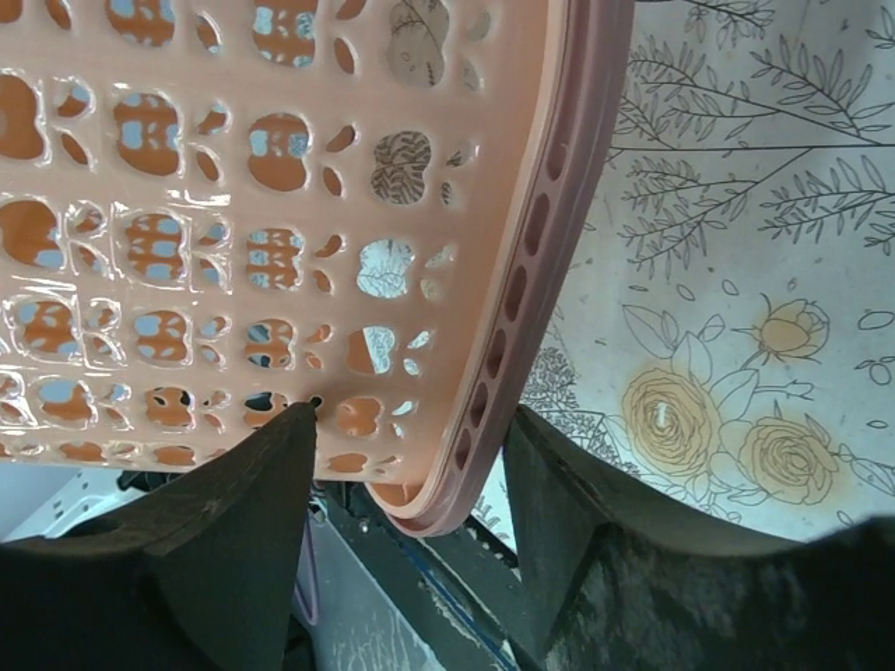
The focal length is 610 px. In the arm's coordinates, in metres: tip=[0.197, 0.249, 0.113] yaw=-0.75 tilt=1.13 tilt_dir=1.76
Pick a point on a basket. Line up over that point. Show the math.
Basket: at (189, 215)
Where the gripper would land: (408, 416)
Error right in the image: about -0.003 m
Error up in the image: about 0.050 m
Image right, in the arm's axes = (cos(yaw), sin(yaw)) = (cos(-0.75), sin(-0.75)) = (0.732, -0.682)
Image up, in the arm's axes = (-sin(yaw), cos(yaw)) = (0.682, 0.732)
Move = error right * image right + error up * image up = -0.003 * (0.732, -0.682) + 0.050 * (0.682, 0.732) = (0.032, 0.039) m
Target = tip + move = (0.197, 0.249) + (0.032, 0.039) = (0.229, 0.288) m
Length of the move = sqrt(0.032^2 + 0.039^2) = 0.050 m
Lined up already (within 0.02 m)? 0.050 >= 0.02, so no
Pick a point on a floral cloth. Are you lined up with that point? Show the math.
Floral cloth: at (765, 369)
Where the gripper would land: (408, 416)
Error right in the image: about 0.026 m
Error up in the image: about 0.000 m
Image right, in the arm's axes = (cos(yaw), sin(yaw)) = (cos(-0.75), sin(-0.75)) = (0.732, -0.682)
Image up, in the arm's axes = (-sin(yaw), cos(yaw)) = (0.682, 0.732)
Move = error right * image right + error up * image up = 0.026 * (0.732, -0.682) + 0.000 * (0.682, 0.732) = (0.019, -0.018) m
Target = tip + move = (0.197, 0.249) + (0.019, -0.018) = (0.216, 0.231) m
Length of the move = sqrt(0.019^2 + (-0.018)^2) = 0.026 m
Lined up (within 0.02 m)? 0.026 >= 0.02, so no
